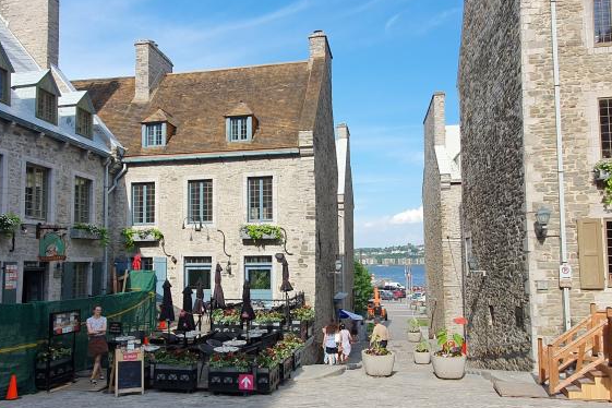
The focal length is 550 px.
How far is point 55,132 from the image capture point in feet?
55.7

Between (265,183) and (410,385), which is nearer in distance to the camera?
(410,385)

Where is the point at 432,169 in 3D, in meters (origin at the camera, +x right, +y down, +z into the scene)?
(7.26, -1.97, 31.68)

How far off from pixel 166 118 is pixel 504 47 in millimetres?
12675

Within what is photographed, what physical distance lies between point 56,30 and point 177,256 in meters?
10.1

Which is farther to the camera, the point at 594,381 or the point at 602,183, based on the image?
the point at 602,183

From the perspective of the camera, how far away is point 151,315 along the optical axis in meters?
18.5

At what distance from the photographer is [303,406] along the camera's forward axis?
9.79 m

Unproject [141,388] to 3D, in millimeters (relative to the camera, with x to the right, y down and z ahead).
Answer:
(-3290, 3691, 11003)

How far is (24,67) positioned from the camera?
19.5 meters

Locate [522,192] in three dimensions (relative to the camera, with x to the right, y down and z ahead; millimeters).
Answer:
(5465, -291, 13991)

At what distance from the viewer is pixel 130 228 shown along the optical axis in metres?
21.1

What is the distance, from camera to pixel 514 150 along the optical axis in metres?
14.6

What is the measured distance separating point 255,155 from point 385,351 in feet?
30.8

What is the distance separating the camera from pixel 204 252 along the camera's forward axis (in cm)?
2051

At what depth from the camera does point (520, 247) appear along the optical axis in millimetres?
14115

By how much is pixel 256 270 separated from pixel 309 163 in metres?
4.36

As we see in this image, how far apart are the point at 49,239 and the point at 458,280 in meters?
19.0

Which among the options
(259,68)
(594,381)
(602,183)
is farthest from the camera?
(259,68)

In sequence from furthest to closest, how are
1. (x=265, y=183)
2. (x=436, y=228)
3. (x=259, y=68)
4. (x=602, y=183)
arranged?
(x=436, y=228)
(x=259, y=68)
(x=265, y=183)
(x=602, y=183)

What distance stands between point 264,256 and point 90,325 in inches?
338

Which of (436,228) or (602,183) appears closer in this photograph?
(602,183)

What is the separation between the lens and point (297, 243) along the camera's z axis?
1979 centimetres
